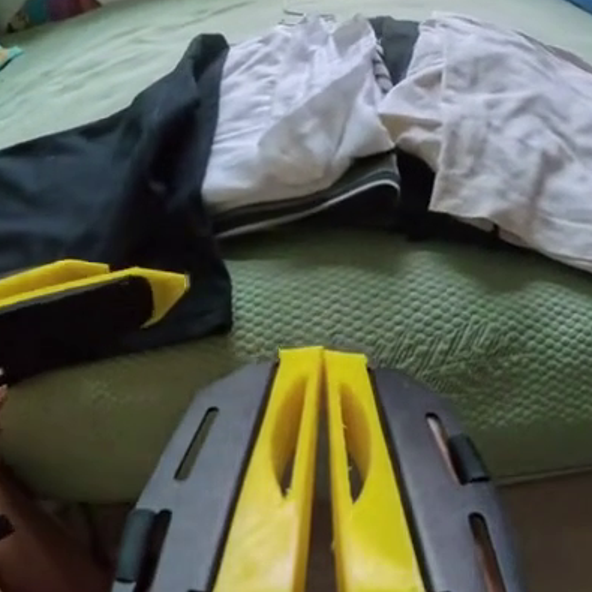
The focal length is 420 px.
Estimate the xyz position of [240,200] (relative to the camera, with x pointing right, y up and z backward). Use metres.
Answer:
(-0.040, 0.070, -0.303)

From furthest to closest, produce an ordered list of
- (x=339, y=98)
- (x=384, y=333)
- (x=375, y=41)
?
(x=375, y=41) → (x=339, y=98) → (x=384, y=333)

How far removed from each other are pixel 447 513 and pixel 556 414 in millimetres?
230

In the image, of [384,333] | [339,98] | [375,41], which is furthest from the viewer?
[375,41]

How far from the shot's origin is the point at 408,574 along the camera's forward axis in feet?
0.183

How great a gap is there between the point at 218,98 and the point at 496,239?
286 mm

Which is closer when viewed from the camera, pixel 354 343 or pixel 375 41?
pixel 354 343

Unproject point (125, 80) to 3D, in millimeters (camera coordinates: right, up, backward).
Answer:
(-281, 360, -626)

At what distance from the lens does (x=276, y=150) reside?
0.278 m

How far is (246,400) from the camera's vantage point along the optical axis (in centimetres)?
9.4

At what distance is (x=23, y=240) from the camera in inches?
14.92

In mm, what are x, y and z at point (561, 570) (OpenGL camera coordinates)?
(415, -415, -474)

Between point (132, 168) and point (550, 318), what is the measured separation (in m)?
0.322

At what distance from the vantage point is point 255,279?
28.8cm

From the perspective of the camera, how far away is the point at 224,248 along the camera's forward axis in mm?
313

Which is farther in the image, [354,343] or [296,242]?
[296,242]

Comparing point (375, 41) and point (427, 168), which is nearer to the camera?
point (427, 168)

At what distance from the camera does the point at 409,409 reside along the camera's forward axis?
0.090 m

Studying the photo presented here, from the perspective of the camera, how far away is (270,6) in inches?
34.87

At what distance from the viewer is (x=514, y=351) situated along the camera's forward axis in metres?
0.246

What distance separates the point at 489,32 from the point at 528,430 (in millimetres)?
417

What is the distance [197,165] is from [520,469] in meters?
0.338

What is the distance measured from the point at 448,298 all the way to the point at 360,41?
0.996 feet
